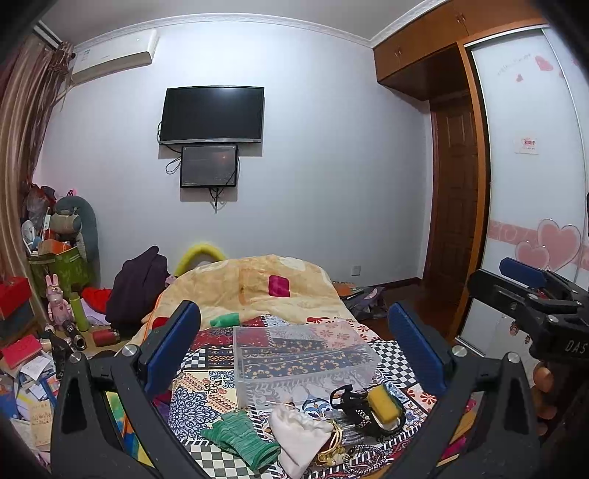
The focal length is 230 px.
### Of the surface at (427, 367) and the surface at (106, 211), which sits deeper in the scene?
the surface at (106, 211)

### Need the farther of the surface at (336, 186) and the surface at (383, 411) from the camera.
the surface at (336, 186)

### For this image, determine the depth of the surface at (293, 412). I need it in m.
about 0.25 m

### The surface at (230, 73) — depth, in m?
about 1.34 m

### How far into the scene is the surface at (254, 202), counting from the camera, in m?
about 1.60 m

